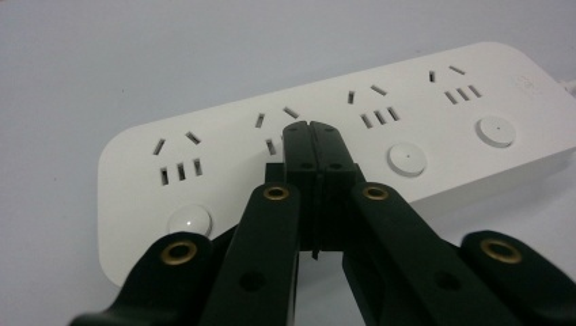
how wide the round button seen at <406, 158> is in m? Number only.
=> 0.014
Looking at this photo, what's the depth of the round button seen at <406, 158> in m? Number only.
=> 0.115
